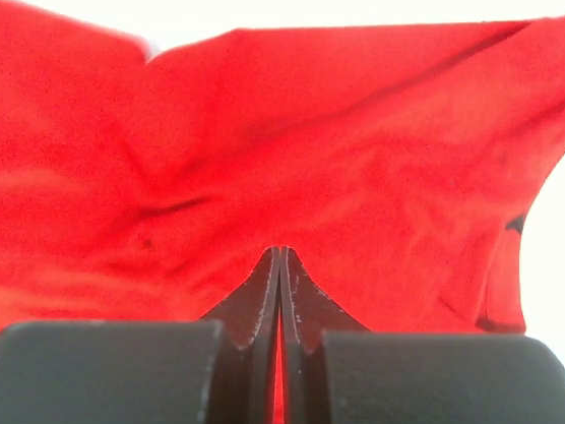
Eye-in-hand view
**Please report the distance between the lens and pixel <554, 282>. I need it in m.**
0.263m

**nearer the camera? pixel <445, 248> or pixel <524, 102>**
pixel <524, 102>

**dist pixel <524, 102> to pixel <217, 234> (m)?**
0.174m

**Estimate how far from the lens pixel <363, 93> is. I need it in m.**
0.199m

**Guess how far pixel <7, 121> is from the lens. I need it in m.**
0.194m

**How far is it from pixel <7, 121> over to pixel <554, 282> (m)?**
0.336m

